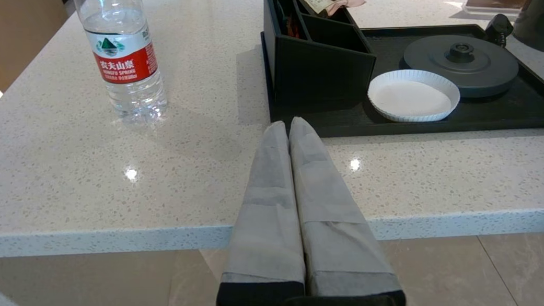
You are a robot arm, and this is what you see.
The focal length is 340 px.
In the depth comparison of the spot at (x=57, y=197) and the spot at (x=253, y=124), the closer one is the spot at (x=57, y=197).
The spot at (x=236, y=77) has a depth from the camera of 47.4 cm.
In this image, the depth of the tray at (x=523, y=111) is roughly 42.1 cm.
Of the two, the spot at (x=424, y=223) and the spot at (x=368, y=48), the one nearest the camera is the spot at (x=424, y=223).
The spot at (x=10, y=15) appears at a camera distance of 176.5 cm.
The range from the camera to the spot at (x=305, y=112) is 40.3 cm.
